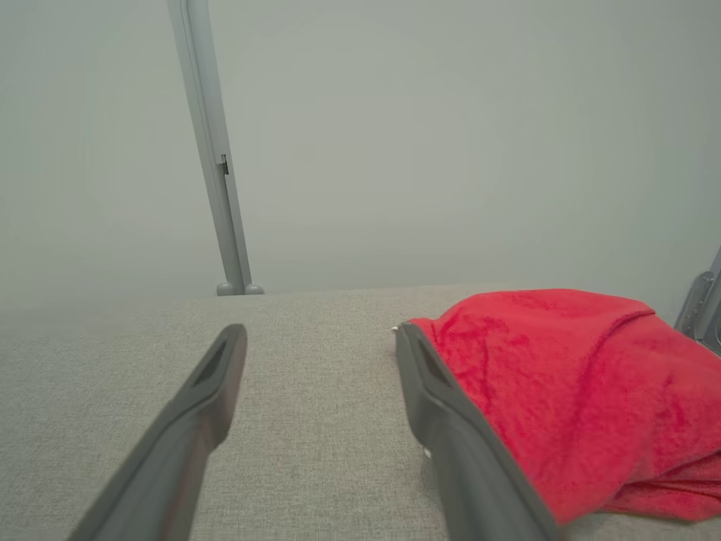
1. I'd like the distance from the camera to the garment near 584,391.
~23.3 cm
2. Measure how far the spot at 613,248 and the spot at 12,447 are from each other.
~96.4 cm
3. Measure the garment near 584,391 to the spot at 319,192, straight line.
~57.2 cm
4. Where along the depth axis is the spot at 613,248, counting from the camera?
~80.3 cm
